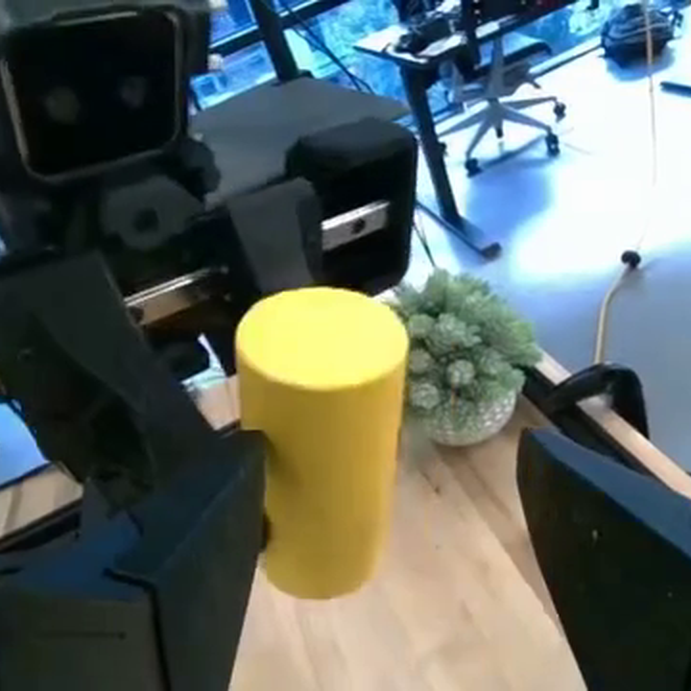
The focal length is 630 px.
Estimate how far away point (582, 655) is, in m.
0.09
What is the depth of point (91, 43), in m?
0.15
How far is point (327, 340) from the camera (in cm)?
11.2
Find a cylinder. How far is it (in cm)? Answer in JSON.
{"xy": [321, 442], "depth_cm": 10.8}
